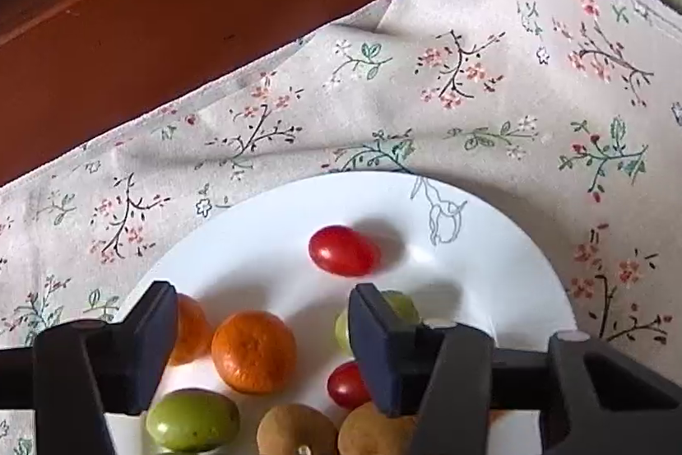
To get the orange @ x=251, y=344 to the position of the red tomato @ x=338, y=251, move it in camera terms 1.4 in right, 1.2 in up and 1.1 in forward.
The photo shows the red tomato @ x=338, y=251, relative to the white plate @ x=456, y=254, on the left.
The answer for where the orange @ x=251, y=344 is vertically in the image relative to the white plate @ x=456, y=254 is down.
